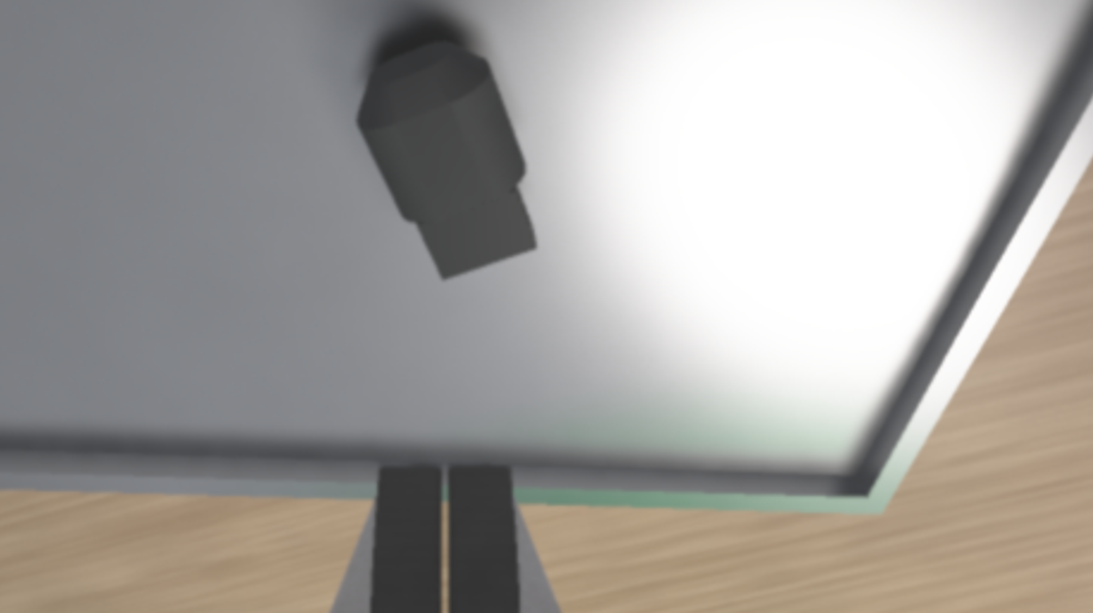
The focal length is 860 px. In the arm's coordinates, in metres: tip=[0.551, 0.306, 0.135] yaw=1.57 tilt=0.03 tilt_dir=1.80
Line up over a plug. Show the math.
Plug: pixel (449, 156)
Going straight down, the gripper lands at: (435, 231)
Error right in the picture ≈ 0.003 m
Error up in the picture ≈ 0.017 m
Picture right, in the arm's axes = (cos(yaw), sin(yaw)) = (cos(1.57), sin(1.57)) = (0.001, 1.000)
Picture up, in the arm's axes = (-sin(yaw), cos(yaw)) = (-1.000, 0.001)
Move = error right × picture right + error up × picture up = 0.003 × (0.001, 1.000) + 0.017 × (-1.000, 0.001) = (-0.017, 0.003) m
Target = tip + move = (0.551, 0.306) + (-0.017, 0.003) = (0.534, 0.309) m
Length of the move = √((-0.017)² + 0.003²) = 0.017 m
Lined up to begin with (within 0.02 m)? 0.017 < 0.02, so yes
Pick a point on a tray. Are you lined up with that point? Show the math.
Tray: pixel (184, 20)
Going straight down, the gripper lands at: (435, 231)
Error right in the picture ≈ -0.046 m
Error up in the picture ≈ 0.036 m
Picture right, in the arm's axes = (cos(yaw), sin(yaw)) = (cos(1.57), sin(1.57)) = (0.001, 1.000)
Picture up, in the arm's axes = (-sin(yaw), cos(yaw)) = (-1.000, 0.001)
Move = error right × picture right + error up × picture up = -0.046 × (0.001, 1.000) + 0.036 × (-1.000, 0.001) = (-0.036, -0.046) m
Target = tip + move = (0.551, 0.306) + (-0.036, -0.046) = (0.515, 0.260) m
Length of the move = √((-0.036)² + (-0.046)²) = 0.058 m
Lined up (within 0.02 m)? 0.058 ≥ 0.02, so no
